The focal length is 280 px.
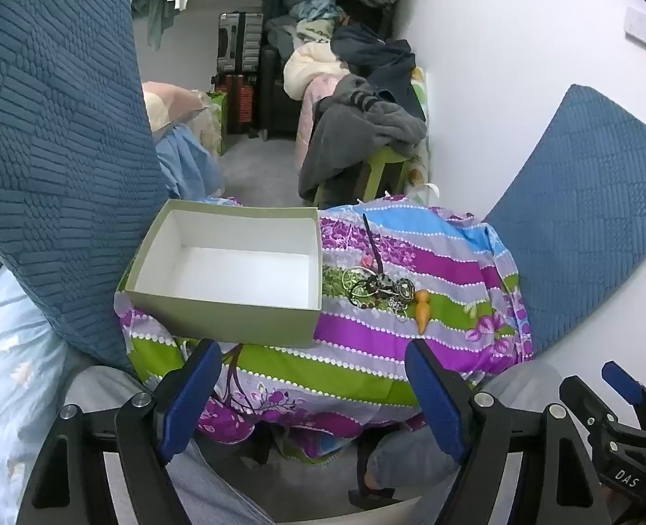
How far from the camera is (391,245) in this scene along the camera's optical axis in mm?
557

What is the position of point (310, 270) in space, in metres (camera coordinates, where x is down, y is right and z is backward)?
(0.012, -0.021, -0.456)

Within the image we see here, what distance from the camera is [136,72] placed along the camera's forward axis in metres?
0.296

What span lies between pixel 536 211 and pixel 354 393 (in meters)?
0.516

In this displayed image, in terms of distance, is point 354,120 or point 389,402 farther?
point 354,120

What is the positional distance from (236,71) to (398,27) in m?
0.983

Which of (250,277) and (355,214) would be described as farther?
(355,214)

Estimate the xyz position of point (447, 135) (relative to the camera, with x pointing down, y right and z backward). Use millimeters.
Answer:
(-463, 456, -890)

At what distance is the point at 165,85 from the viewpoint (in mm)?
478

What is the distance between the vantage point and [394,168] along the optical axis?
38.40 inches

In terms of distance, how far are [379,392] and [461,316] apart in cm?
23.2

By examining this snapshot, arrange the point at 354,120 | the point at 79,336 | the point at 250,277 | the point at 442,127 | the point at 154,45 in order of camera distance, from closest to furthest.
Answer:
the point at 79,336
the point at 250,277
the point at 354,120
the point at 442,127
the point at 154,45

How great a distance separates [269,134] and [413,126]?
114.8cm

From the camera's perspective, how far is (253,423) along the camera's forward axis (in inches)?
13.16

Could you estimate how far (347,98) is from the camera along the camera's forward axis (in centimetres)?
85.0

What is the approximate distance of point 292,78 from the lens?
3.872 ft

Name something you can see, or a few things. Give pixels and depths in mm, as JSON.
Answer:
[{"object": "orange gourd-shaped pendant", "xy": [422, 309], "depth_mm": 446}, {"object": "dark strap", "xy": [372, 243], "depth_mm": 531}, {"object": "open olive-green box", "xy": [226, 272], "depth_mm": 455}]

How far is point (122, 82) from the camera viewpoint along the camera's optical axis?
0.897 feet
